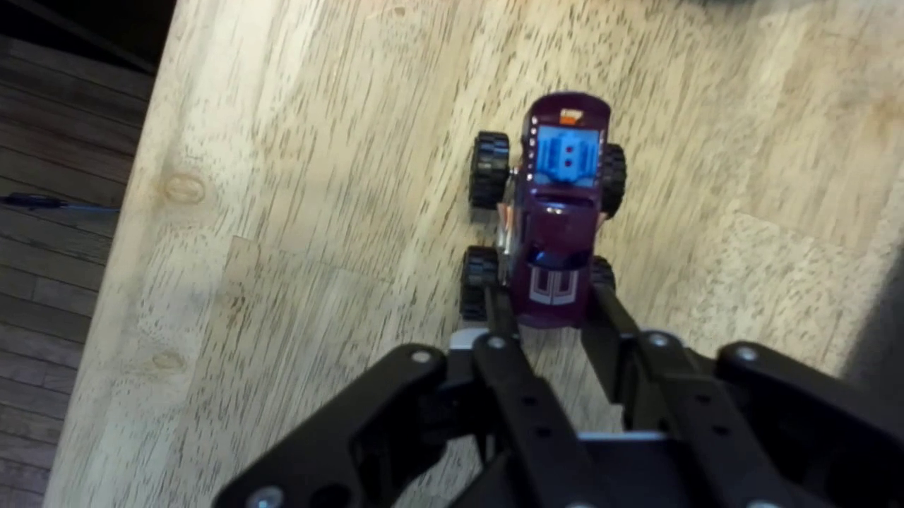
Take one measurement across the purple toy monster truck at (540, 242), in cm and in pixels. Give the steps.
True size ≈ 7.0 cm
Edges: (532, 326), (556, 93)
Apparent size = √((556 - 532)² + (326 - 93)²) = 234 px
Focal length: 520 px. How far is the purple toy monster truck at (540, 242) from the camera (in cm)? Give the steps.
Distance from the camera = focal length · true size / apparent size = 520 · 7.0 / 234 = 15.6 cm
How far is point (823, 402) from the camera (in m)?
0.102
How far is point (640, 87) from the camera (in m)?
0.205
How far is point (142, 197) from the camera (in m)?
0.194
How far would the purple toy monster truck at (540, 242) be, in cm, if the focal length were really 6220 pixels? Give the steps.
Distance from the camera = focal length · true size / apparent size = 6220 · 7.0 / 234 = 186.1 cm
